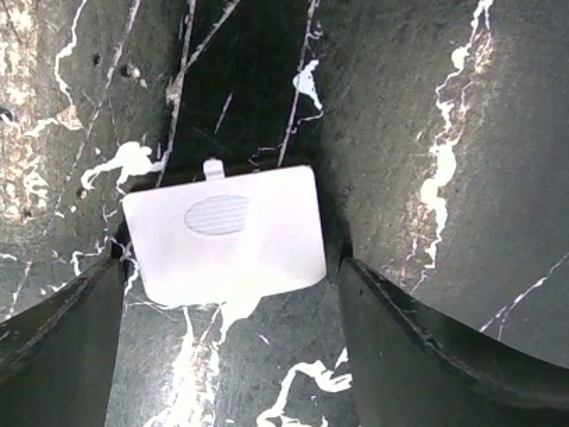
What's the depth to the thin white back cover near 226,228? 14 cm.
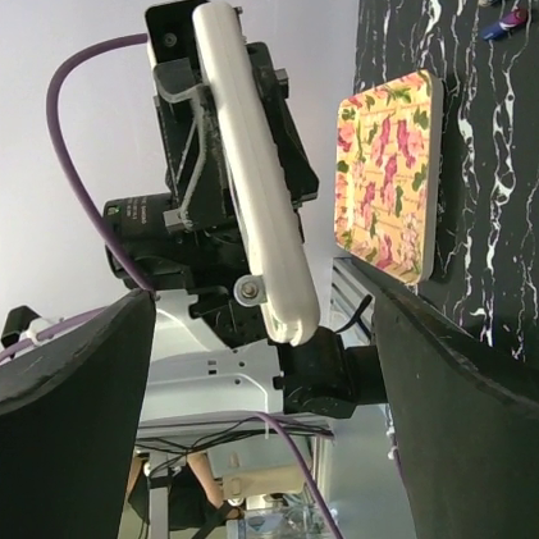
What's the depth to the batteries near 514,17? 36 cm.
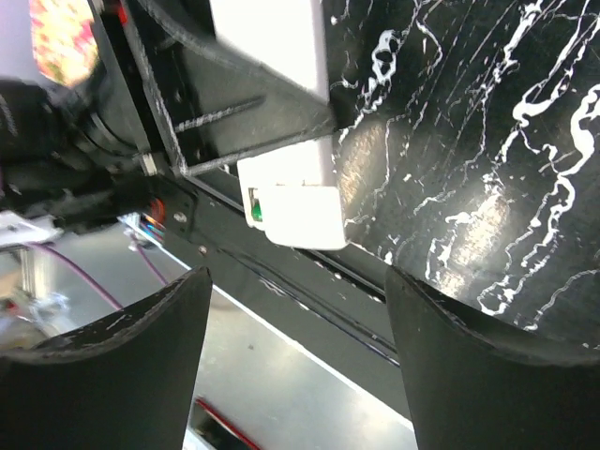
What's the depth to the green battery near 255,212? 21 cm.
